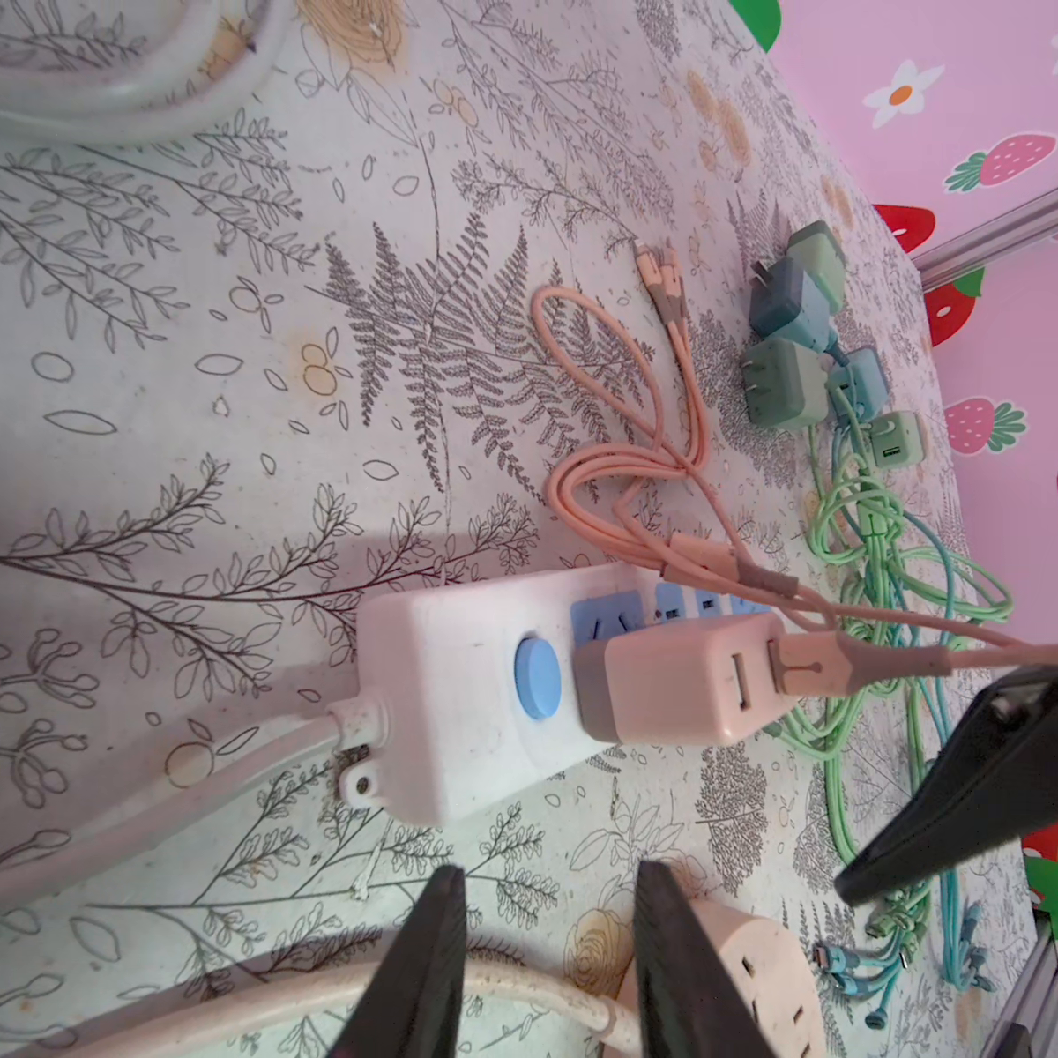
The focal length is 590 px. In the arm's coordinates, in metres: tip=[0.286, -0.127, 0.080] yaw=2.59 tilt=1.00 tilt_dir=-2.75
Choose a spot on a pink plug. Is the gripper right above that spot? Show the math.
Pink plug: pixel (687, 676)
Where the gripper would land: (346, 845)
Gap right in the picture ~ 0.048 m
Gap up in the picture ~ 0.036 m
Picture right, in the arm's axes = (cos(yaw), sin(yaw)) = (cos(2.59), sin(2.59)) = (-0.852, 0.524)
Picture up, in the arm's axes = (-sin(yaw), cos(yaw)) = (-0.524, -0.852)
Move = gap right * picture right + gap up * picture up = 0.048 * (-0.852, 0.524) + 0.036 * (-0.524, -0.852) = (-0.060, -0.006) m
New position = tip + move = (0.286, -0.127) + (-0.060, -0.006) = (0.226, -0.133) m
Distance to move = sqrt((-0.060)**2 + (-0.006)**2) = 0.060 m
Lined up (within 0.02 m)? 0.060 >= 0.02, so no
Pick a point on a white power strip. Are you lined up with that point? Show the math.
White power strip: pixel (458, 676)
Where the gripper would land: (346, 845)
Gap right in the picture ~ 0.009 m
Gap up in the picture ~ 0.036 m
Picture right, in the arm's axes = (cos(yaw), sin(yaw)) = (cos(2.59), sin(2.59)) = (-0.852, 0.524)
Picture up, in the arm's axes = (-sin(yaw), cos(yaw)) = (-0.524, -0.852)
Move = gap right * picture right + gap up * picture up = 0.009 * (-0.852, 0.524) + 0.036 * (-0.524, -0.852) = (-0.027, -0.026) m
New position = tip + move = (0.286, -0.127) + (-0.027, -0.026) = (0.259, -0.153) m
Distance to move = sqrt((-0.027)**2 + (-0.026)**2) = 0.037 m
Lined up (within 0.02 m)? 0.037 >= 0.02, so no
